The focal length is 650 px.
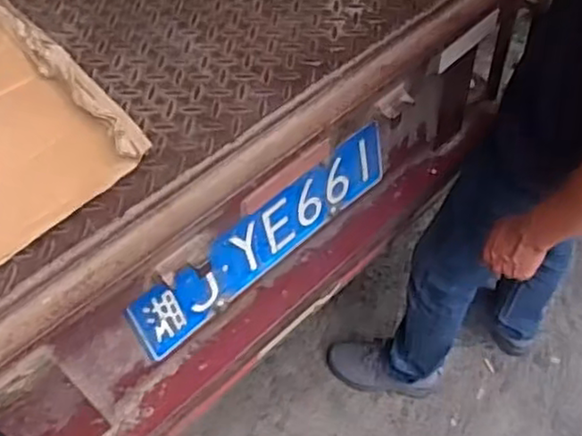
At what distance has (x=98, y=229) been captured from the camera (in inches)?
28.92

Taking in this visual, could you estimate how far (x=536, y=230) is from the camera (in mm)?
813

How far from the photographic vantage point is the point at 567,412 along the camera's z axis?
1.505 m

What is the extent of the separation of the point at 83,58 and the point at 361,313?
1016 millimetres

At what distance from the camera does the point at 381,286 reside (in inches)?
66.45

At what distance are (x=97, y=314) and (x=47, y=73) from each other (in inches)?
12.12

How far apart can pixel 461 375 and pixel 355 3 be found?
0.984 m

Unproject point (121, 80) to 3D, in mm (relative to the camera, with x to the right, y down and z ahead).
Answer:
(-214, -180, 841)

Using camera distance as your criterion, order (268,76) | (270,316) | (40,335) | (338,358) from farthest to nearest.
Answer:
(338,358) → (270,316) → (268,76) → (40,335)

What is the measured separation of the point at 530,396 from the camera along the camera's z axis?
59.97 inches

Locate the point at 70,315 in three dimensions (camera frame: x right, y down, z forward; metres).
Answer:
(-0.223, 0.094, 0.714)

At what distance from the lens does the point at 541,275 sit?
1345 mm

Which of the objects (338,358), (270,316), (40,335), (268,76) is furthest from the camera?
(338,358)

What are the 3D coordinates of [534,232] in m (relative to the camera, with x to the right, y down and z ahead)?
(0.313, 0.016, 0.817)

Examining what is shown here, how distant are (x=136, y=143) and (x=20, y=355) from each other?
0.242 metres

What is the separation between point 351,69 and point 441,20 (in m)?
0.168

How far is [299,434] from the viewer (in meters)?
1.516

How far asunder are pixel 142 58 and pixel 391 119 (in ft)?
1.129

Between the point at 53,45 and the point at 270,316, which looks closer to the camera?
the point at 53,45

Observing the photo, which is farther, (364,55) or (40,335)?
(364,55)

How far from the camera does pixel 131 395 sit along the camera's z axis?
94.2 cm

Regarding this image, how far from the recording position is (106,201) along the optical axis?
2.454 ft

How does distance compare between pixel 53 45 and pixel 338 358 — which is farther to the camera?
pixel 338 358
